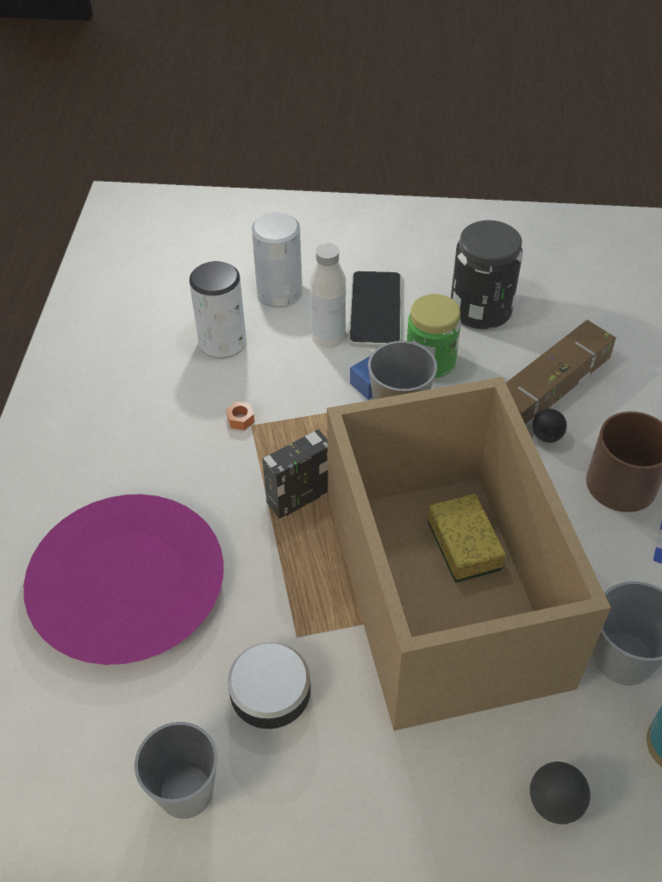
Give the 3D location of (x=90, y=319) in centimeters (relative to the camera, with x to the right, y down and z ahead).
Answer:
(-34.1, -17.3, 141.2)

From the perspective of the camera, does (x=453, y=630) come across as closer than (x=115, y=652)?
Yes

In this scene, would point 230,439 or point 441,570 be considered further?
point 230,439

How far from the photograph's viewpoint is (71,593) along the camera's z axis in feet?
3.679

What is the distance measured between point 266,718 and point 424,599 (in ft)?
0.752

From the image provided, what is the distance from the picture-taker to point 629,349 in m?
1.367

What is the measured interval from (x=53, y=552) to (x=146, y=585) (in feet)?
0.385

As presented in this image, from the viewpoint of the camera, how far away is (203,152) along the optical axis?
275.9 cm

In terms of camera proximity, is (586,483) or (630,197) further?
(630,197)

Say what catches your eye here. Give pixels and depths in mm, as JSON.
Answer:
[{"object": "can", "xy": [269, 685], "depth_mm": 1016}, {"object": "phone", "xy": [375, 308], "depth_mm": 1410}]

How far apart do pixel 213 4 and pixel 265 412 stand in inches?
96.77

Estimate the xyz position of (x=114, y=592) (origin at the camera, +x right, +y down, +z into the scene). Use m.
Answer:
(-0.245, 0.171, 1.122)

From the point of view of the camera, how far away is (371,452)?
1132 mm

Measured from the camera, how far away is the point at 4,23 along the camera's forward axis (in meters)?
3.220

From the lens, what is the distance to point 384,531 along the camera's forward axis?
1.173 m

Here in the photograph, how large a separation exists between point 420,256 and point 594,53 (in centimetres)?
195.4

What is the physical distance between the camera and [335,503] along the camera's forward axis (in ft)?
3.751

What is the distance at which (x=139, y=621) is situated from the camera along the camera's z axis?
1.098 metres
